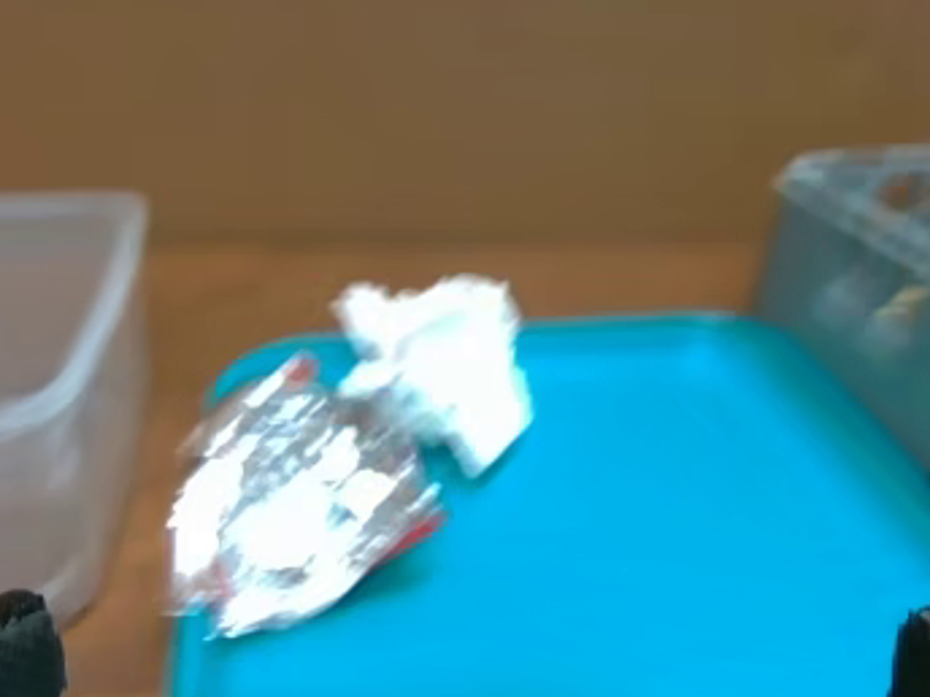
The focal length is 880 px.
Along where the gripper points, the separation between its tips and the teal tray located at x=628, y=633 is 16.5 centimetres.
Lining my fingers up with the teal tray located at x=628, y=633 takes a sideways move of 5.4 centimetres to the right.
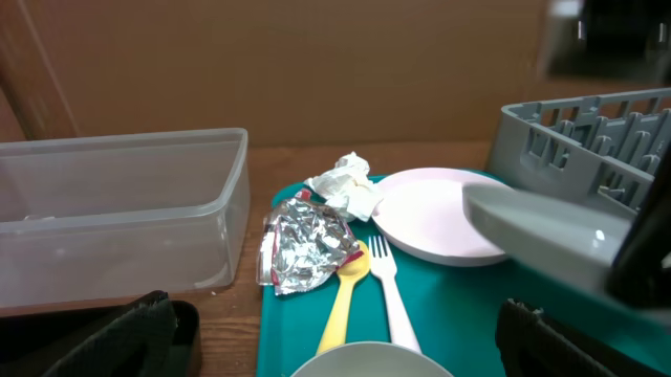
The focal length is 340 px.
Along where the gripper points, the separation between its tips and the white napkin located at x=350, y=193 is 26.2 centimetres.
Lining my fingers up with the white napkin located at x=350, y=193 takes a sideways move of 1.5 centimetres to the right.
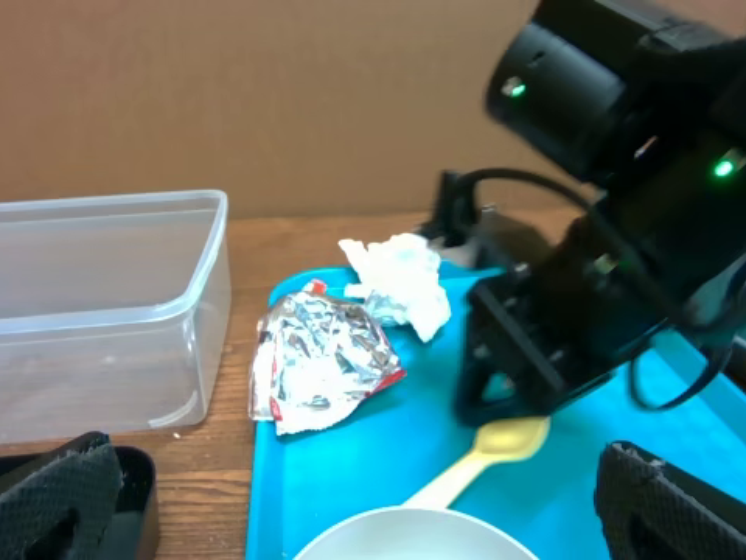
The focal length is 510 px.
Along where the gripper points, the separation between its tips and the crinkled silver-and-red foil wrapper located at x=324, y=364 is 19.0 centimetres.
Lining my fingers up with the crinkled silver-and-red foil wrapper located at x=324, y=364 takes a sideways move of 2.2 centimetres to the left.
